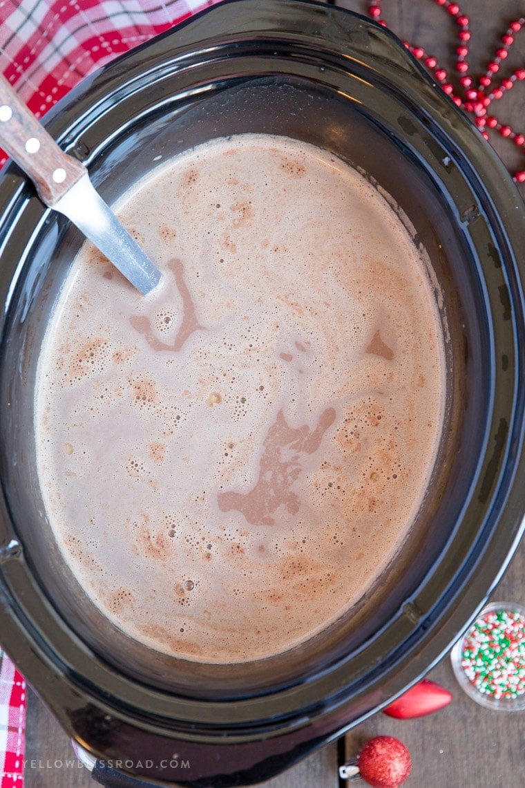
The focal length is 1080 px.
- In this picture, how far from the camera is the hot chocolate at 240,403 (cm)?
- Somewhere near 53.4cm.
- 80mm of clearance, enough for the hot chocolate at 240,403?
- No
